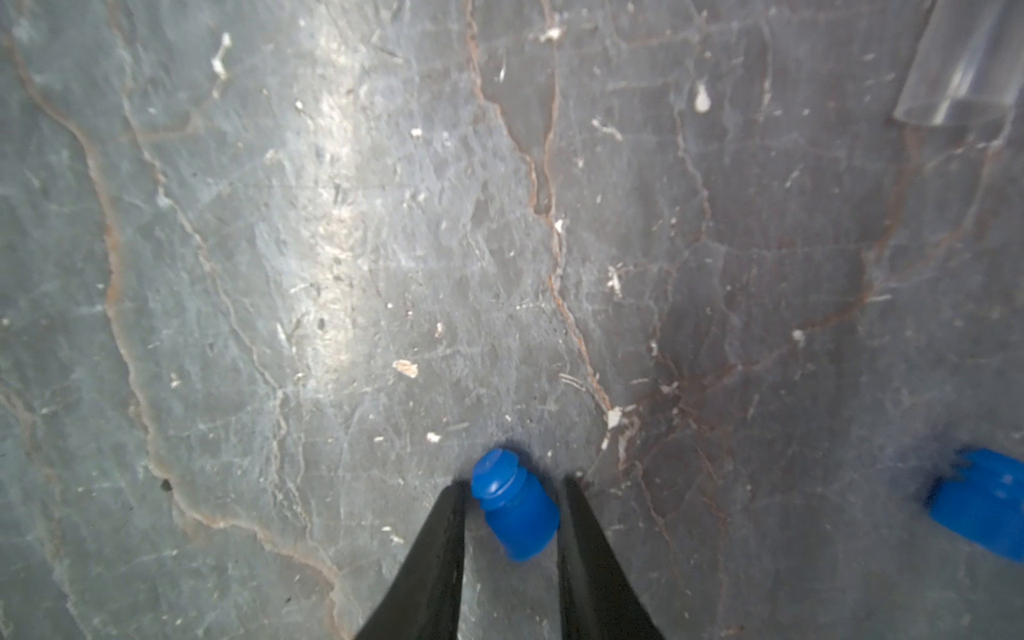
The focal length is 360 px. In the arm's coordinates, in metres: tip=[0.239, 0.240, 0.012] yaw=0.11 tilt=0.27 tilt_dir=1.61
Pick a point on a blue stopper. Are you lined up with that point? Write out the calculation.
Blue stopper: pixel (516, 506)
Going straight down, the gripper lands at: (505, 514)
Error right in the image: about 0.003 m
Error up in the image: about 0.008 m
Image right, in the arm's axes = (cos(yaw), sin(yaw)) = (cos(0.11), sin(0.11)) = (0.994, 0.110)
Image up, in the arm's axes = (-sin(yaw), cos(yaw)) = (-0.110, 0.994)
Move = error right * image right + error up * image up = 0.003 * (0.994, 0.110) + 0.008 * (-0.110, 0.994) = (0.002, 0.008) m
Target = tip + move = (0.239, 0.240) + (0.002, 0.008) = (0.241, 0.248) m
Length of the move = sqrt(0.002^2 + 0.008^2) = 0.008 m
Lined up (within 0.02 m)? 0.008 < 0.02, so yes
